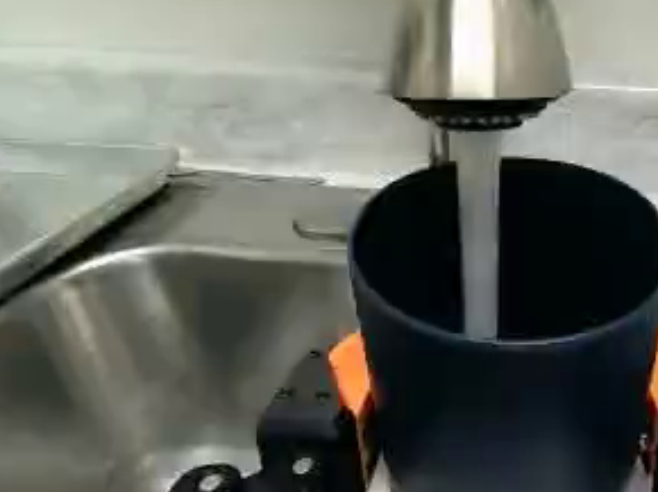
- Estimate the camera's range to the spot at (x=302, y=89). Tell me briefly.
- About 48.3 cm from the camera.
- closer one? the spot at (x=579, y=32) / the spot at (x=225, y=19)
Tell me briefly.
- The spot at (x=579, y=32) is closer to the camera.
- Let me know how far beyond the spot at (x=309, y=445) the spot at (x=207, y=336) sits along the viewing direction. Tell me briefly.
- Approximately 33.5 cm.
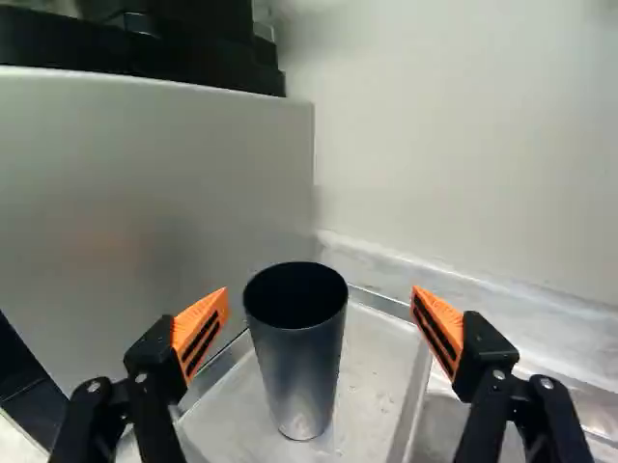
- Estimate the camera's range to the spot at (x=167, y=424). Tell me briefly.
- About 8.6 cm from the camera.
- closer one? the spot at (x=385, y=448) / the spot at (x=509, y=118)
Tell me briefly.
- The spot at (x=385, y=448) is closer to the camera.
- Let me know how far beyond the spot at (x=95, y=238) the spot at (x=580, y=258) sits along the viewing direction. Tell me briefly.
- Approximately 13.4 cm.
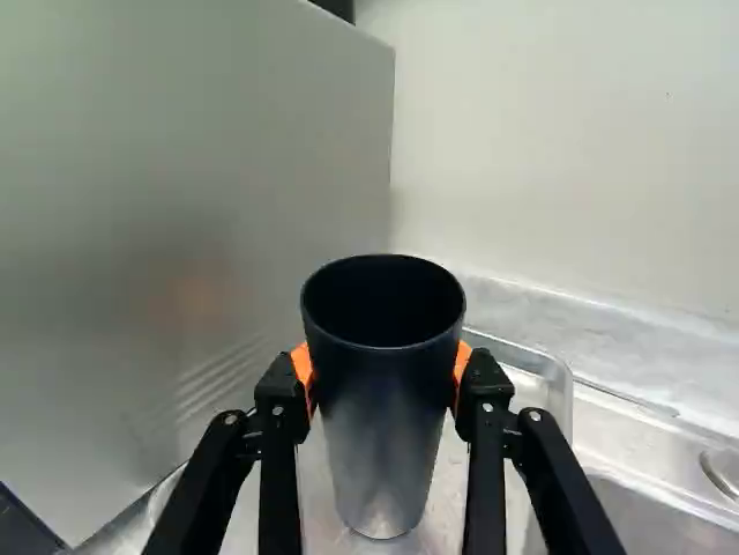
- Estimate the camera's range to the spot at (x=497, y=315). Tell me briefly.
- About 36.1 cm from the camera.
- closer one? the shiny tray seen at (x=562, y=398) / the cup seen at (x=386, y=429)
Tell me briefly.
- The cup is closer to the camera.
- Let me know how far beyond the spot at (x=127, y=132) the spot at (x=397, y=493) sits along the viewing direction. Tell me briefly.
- Approximately 2.9 cm.
